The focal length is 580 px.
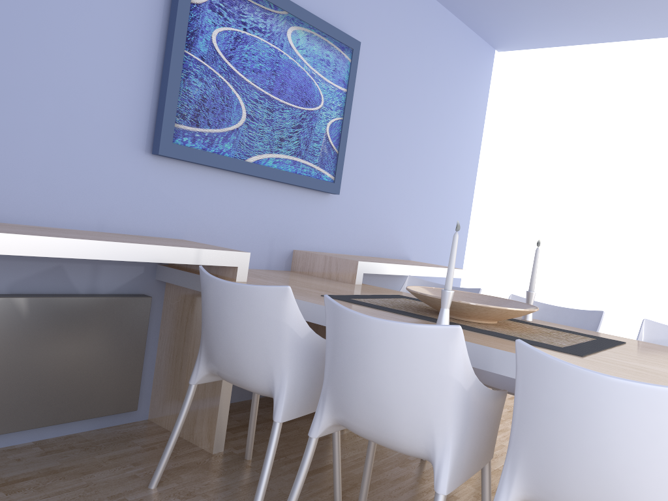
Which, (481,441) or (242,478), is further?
(242,478)

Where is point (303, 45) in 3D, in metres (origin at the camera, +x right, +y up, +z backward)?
(-0.16, 1.07, -3.03)

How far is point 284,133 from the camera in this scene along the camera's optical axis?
9.86 ft

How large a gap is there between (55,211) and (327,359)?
1255mm

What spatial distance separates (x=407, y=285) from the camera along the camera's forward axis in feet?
10.5

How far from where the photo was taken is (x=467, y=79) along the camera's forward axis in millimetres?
4610

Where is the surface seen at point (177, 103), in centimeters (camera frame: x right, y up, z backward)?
(-67, 63, -248)

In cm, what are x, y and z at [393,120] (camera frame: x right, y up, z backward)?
(40, 87, -388)

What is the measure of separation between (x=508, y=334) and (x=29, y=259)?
68.7 inches

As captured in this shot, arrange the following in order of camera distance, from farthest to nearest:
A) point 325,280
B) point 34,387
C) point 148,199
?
1. point 325,280
2. point 148,199
3. point 34,387

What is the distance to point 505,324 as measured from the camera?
2172 millimetres

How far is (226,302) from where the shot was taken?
1.86 m

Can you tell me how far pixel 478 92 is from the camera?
4.78m

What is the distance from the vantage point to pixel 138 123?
7.96 feet

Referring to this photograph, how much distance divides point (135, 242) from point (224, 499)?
95cm

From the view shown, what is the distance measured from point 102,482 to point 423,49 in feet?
11.0

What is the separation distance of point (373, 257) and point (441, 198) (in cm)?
101

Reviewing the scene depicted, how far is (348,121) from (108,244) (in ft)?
6.12

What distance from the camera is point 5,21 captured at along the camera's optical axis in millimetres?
1989

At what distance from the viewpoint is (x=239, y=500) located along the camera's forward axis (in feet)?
6.63

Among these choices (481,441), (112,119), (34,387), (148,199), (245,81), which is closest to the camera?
(481,441)

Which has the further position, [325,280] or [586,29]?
[586,29]
